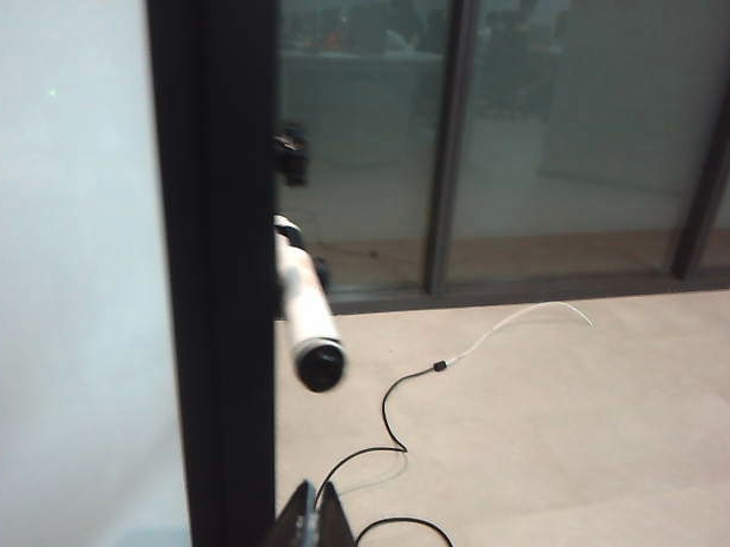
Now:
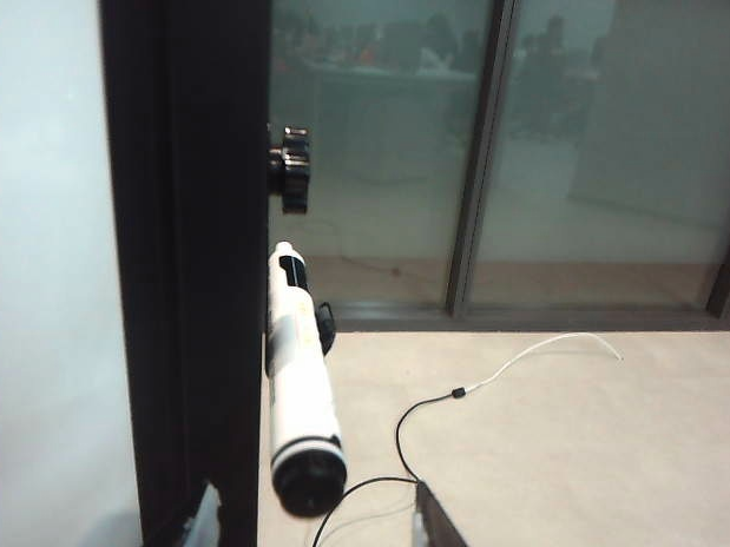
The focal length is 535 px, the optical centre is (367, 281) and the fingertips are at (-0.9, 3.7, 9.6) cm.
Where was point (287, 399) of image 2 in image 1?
[299, 315]
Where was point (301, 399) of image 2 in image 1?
[310, 316]
